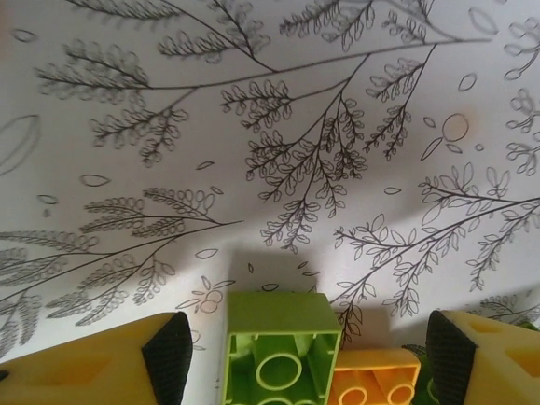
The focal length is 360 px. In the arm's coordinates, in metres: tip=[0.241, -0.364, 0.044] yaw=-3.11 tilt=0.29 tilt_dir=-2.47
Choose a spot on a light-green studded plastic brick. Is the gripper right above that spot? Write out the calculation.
Light-green studded plastic brick: at (278, 364)
Going straight down, the gripper lands at: (300, 308)
Error right in the image ~ -0.008 m
Error up in the image ~ -0.018 m
Image right, in the arm's axes = (cos(yaw), sin(yaw)) = (cos(-3.11), sin(-3.11)) = (-1.000, -0.032)
Image up, in the arm's axes = (-sin(yaw), cos(yaw)) = (0.032, -1.000)
Move = error right * image right + error up * image up = -0.008 * (-1.000, -0.032) + (-0.018) * (0.032, -1.000) = (0.007, 0.018) m
Goal = tip + move = (0.241, -0.364) + (0.007, 0.018) = (0.248, -0.346) m
Distance to move = sqrt(0.007**2 + 0.018**2) = 0.019 m
Lined up (within 0.02 m)? 0.019 < 0.02, so yes
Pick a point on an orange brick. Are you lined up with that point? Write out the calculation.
Orange brick: at (373, 389)
Going straight down, the gripper lands at: (300, 308)
Error right in the image ~ 0.023 m
Error up in the image ~ -0.035 m
Image right, in the arm's axes = (cos(yaw), sin(yaw)) = (cos(-3.11), sin(-3.11)) = (-1.000, -0.032)
Image up, in the arm's axes = (-sin(yaw), cos(yaw)) = (0.032, -1.000)
Move = error right * image right + error up * image up = 0.023 * (-1.000, -0.032) + (-0.035) * (0.032, -1.000) = (-0.024, 0.034) m
Goal = tip + move = (0.241, -0.364) + (-0.024, 0.034) = (0.217, -0.330) m
Distance to move = sqrt((-0.024)**2 + 0.034**2) = 0.042 m
Lined up (within 0.02 m)? 0.042 >= 0.02, so no
